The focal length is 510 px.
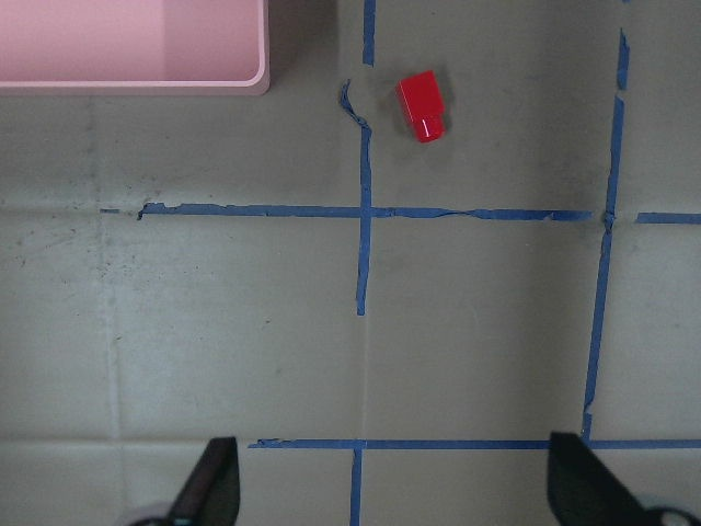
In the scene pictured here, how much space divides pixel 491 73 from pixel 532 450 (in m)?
0.386

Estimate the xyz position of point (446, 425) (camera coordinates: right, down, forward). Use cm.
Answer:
(9.7, 17.0, 53.1)

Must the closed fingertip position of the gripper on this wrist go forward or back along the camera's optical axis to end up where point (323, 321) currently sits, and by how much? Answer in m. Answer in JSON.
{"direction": "forward", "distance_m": 0.349}

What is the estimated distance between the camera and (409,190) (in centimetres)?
49.0

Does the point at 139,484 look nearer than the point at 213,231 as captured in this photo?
No

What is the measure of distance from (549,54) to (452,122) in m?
0.108

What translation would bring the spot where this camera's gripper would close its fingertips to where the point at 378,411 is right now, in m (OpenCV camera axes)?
(0.015, 0.096, 0.366)

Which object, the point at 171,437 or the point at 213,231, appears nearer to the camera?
the point at 213,231

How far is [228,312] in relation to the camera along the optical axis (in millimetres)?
504

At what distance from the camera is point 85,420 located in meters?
0.518

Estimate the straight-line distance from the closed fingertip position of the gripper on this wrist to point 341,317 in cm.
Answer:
34.9

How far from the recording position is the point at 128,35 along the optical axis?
0.456 metres

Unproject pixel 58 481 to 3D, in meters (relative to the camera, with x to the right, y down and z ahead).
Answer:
(-0.307, 0.228, 0.528)

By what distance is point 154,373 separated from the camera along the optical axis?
1.680 ft

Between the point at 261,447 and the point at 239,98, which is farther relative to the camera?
the point at 261,447

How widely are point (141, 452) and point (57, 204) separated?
262mm

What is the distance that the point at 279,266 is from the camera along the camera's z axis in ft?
1.634

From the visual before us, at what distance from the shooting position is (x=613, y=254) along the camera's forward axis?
50.6cm

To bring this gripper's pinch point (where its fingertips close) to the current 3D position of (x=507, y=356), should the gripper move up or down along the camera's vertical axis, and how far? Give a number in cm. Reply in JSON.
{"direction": "down", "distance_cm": 3.8}

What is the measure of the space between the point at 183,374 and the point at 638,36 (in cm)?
54.5

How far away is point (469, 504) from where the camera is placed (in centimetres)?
54.7

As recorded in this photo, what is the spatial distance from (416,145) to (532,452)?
0.343 metres

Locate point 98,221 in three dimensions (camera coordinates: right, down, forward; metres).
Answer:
(-0.243, -0.039, 0.485)

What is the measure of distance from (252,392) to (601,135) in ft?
1.398

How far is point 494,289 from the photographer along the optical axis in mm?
509
